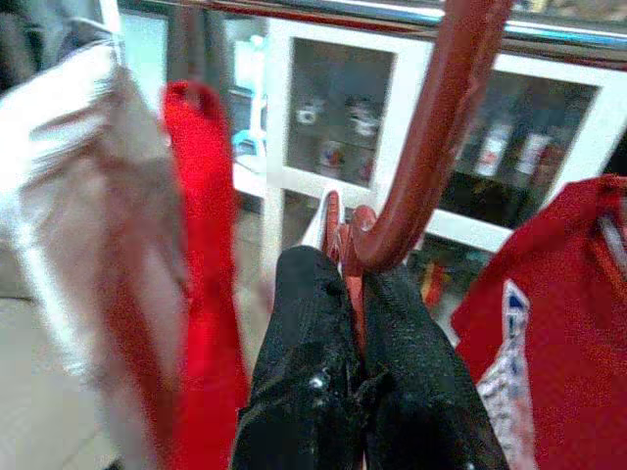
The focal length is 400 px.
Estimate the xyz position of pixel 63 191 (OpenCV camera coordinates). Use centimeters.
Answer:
(-19.7, -3.1, 30.8)

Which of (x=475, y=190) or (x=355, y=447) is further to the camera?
(x=475, y=190)

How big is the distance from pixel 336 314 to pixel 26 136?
32.0 cm

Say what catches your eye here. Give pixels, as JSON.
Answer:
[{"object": "red hanger hook", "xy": [432, 136]}]

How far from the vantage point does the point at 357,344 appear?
0.066m

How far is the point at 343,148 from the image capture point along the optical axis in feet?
3.298

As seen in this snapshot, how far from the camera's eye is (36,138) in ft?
0.958

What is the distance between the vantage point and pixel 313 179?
103.9cm

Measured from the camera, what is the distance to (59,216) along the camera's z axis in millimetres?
305

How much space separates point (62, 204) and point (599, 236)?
16.27 inches

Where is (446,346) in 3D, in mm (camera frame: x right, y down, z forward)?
(22, 19, 65)

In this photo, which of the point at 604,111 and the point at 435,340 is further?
the point at 604,111

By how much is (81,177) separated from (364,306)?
324 millimetres

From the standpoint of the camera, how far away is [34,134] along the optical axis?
11.46 inches

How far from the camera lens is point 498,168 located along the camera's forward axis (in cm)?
86.1

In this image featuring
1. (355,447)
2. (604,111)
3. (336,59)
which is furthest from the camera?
(336,59)

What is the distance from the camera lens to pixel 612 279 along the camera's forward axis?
27.0 centimetres
